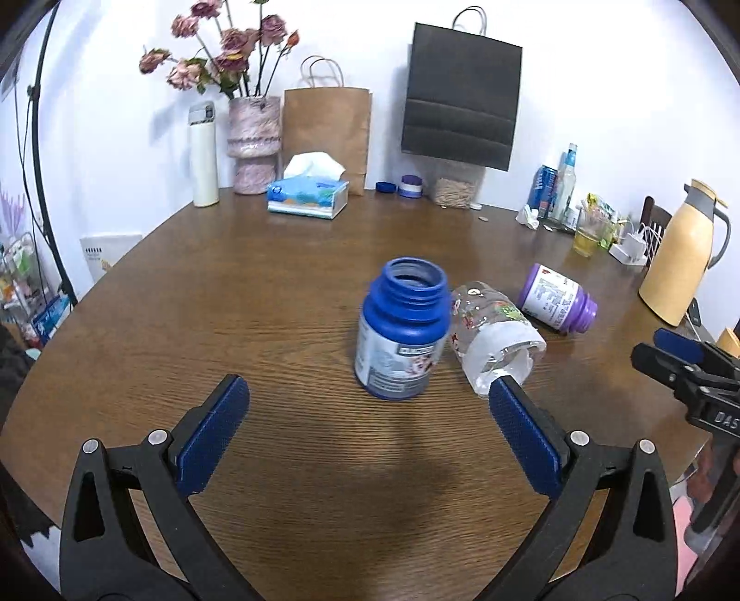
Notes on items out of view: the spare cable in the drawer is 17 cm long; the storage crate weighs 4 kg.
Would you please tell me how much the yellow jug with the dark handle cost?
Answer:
Sorry, the photo can't show its price.
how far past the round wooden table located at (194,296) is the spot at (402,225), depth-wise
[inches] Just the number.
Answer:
9.0
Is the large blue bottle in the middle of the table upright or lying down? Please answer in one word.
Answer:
Upright
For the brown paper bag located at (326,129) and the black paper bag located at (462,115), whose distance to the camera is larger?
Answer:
brown paper bag
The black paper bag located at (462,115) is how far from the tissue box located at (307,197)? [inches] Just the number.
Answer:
14.8
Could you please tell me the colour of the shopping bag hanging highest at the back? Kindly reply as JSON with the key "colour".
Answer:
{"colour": "black"}
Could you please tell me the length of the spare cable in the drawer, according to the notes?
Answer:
It is 17 cm long.
